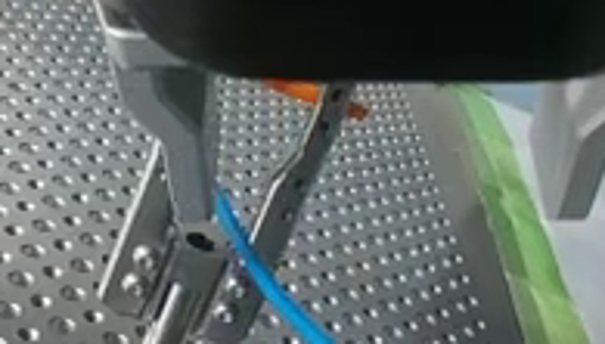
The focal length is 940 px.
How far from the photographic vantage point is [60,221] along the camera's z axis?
40.2 centimetres

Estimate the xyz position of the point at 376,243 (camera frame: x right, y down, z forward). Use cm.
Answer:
(3.9, 3.8, 49.8)

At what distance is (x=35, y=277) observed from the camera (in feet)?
1.19

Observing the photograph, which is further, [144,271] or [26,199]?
[26,199]

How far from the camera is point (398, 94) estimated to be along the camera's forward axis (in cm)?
72.6

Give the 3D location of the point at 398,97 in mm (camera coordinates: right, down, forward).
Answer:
(73, -57, 716)

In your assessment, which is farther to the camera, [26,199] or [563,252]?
[563,252]

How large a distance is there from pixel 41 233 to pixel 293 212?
231 mm

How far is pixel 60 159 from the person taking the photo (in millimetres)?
446

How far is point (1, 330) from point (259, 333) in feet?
0.34

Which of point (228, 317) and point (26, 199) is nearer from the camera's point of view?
point (228, 317)

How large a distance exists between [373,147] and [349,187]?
2.91 inches

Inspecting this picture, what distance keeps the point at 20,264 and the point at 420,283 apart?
202mm

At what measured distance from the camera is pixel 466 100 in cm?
77.9

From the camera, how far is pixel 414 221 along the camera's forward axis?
1.759 ft

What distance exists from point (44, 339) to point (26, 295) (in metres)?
0.02

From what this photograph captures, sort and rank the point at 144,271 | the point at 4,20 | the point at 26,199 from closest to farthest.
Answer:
the point at 144,271 → the point at 26,199 → the point at 4,20

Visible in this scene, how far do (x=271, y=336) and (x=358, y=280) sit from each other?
78 millimetres

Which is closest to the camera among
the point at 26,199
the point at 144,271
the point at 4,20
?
the point at 144,271

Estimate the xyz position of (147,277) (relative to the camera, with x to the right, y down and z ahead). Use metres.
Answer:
(-0.031, 0.021, 0.189)

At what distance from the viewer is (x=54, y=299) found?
1.171ft

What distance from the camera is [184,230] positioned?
0.19 meters

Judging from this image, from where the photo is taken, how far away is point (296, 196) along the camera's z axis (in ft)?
0.60
